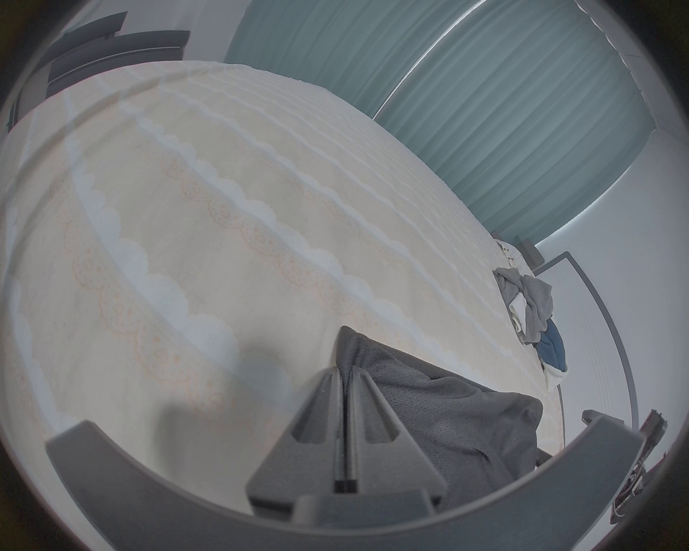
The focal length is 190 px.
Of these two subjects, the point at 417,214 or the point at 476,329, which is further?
the point at 417,214

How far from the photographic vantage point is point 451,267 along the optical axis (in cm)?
24.8

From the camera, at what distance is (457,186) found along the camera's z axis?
118.4 centimetres

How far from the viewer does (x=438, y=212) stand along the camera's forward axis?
1.246 feet

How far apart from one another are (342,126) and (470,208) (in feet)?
4.506

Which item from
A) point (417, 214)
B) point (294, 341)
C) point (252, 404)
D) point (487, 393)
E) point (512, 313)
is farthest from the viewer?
point (512, 313)

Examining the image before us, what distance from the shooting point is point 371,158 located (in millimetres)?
318

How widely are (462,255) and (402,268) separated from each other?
0.232 meters

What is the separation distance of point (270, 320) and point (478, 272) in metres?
0.411

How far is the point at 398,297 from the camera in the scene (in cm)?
14.6

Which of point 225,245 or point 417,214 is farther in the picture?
point 417,214

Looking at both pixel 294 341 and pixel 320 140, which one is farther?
pixel 320 140

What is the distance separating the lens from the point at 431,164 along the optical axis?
1.152 metres

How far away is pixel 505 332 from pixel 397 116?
1.414 metres

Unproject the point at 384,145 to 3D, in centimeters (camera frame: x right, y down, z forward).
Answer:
(12.4, -38.9, 47.9)

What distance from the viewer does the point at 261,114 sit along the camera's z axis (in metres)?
0.191

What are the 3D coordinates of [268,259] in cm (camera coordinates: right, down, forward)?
(-4.2, -0.9, 10.0)

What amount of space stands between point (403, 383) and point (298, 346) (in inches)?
2.61

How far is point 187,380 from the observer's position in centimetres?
5.2

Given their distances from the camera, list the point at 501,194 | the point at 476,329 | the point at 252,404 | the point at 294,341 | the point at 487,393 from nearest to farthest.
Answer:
the point at 252,404, the point at 294,341, the point at 487,393, the point at 476,329, the point at 501,194

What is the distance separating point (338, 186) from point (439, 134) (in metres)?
1.372

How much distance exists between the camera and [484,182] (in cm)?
108.0

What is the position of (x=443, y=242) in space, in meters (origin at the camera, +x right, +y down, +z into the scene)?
(0.168, -0.055, 0.284)
